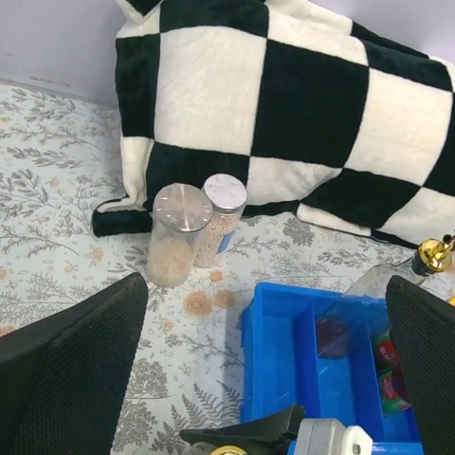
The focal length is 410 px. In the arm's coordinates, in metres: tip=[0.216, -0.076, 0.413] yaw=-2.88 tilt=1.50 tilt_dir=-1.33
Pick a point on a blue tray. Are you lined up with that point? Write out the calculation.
Blue tray: at (290, 376)
Spot straight below the gripper: (162, 446)
Gap right in the picture ≈ 0.159 m
Gap up in the picture ≈ 0.094 m
Picture right, in the arm's axes = (cos(yaw), sin(yaw)) = (cos(-2.88), sin(-2.88)) = (-0.966, -0.259)
Picture up, in the arm's axes = (-sin(yaw), cos(yaw)) = (0.259, -0.966)
Move = gap right · picture right + gap up · picture up = 0.159 · (-0.966, -0.259) + 0.094 · (0.259, -0.966) = (-0.129, -0.132) m
Target = tip + move = (0.216, -0.076) + (-0.129, -0.132) = (0.087, -0.208) m
Distance to move = √((-0.129)² + (-0.132)²) = 0.185 m
Lined up (within 0.02 m)? 0.185 ≥ 0.02, so no
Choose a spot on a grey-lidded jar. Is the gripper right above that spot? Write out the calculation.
Grey-lidded jar: at (226, 191)
Spot straight below the gripper: (162, 446)
Gap right in the picture ≈ 0.024 m
Gap up in the picture ≈ 0.270 m
Picture right, in the arm's axes = (cos(yaw), sin(yaw)) = (cos(-2.88), sin(-2.88)) = (-0.966, -0.259)
Picture up, in the arm's axes = (-sin(yaw), cos(yaw)) = (0.259, -0.966)
Move = gap right · picture right + gap up · picture up = 0.024 · (-0.966, -0.259) + 0.270 · (0.259, -0.966) = (0.047, -0.267) m
Target = tip + move = (0.216, -0.076) + (0.047, -0.267) = (0.263, -0.343) m
Distance to move = √(0.047² + (-0.267)²) = 0.271 m
Lined up (within 0.02 m)? 0.271 ≥ 0.02, so no
